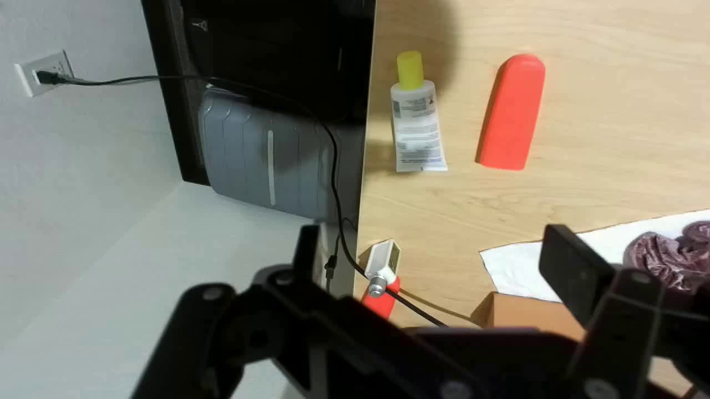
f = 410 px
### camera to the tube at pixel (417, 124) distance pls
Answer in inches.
About 15.2 inches.

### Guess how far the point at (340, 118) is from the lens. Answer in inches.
40.5 inches, roughly.

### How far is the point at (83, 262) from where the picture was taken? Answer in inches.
41.7 inches.

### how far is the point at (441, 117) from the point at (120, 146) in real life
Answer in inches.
Around 40.1 inches, point to point.

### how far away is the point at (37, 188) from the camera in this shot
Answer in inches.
Around 34.8 inches.

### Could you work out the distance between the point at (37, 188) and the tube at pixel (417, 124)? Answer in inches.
It comes to 35.5 inches.

